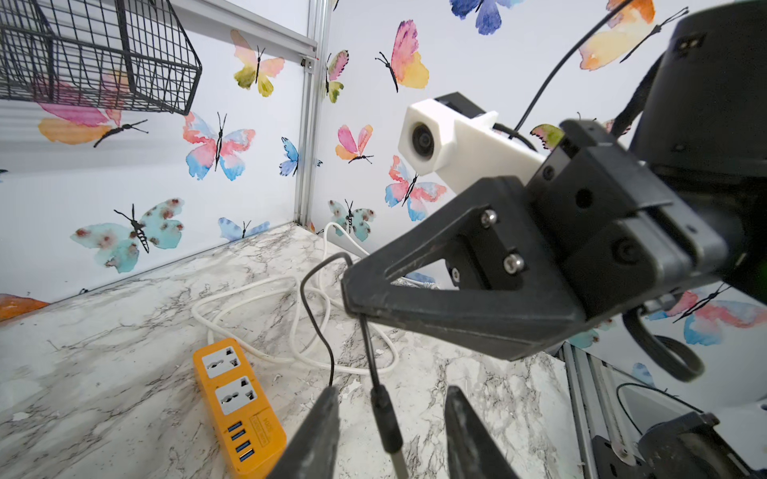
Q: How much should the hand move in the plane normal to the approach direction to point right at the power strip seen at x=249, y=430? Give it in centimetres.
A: Go 14.1 cm left and 19.4 cm down.
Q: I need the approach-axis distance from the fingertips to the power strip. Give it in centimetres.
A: I'd say 10.2 cm.
